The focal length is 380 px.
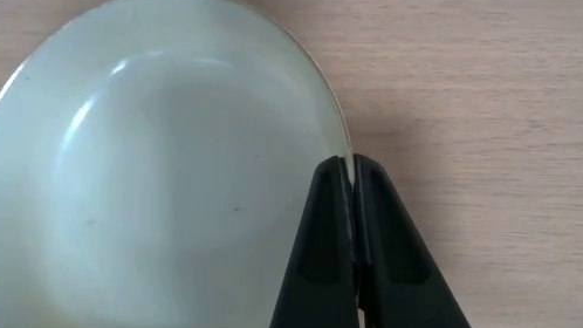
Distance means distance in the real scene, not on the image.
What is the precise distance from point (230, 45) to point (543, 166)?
0.136 metres

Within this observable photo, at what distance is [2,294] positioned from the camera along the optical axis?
6.19 inches

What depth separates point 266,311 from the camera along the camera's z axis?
15.9 centimetres

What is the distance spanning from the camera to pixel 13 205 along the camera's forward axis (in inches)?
6.58

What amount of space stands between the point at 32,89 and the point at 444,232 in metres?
0.176

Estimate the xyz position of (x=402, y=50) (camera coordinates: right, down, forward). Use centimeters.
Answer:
(5.0, -5.1, 17.1)

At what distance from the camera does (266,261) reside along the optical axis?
0.162 m

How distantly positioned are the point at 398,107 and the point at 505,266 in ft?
0.253

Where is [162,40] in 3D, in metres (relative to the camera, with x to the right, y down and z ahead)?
(-0.053, -0.051, 0.164)

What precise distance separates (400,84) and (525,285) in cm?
9.5

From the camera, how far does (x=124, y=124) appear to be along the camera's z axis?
0.575 ft

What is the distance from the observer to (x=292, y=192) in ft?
0.521

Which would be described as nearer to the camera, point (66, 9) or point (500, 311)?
point (500, 311)

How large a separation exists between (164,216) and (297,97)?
79mm

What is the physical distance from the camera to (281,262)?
160 mm

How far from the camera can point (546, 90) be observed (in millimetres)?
156

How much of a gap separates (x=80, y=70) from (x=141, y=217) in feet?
0.217

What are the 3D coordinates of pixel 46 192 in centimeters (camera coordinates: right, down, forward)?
(-10.5, 1.3, 17.3)

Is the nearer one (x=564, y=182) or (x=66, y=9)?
(x=564, y=182)

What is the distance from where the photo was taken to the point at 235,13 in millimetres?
146
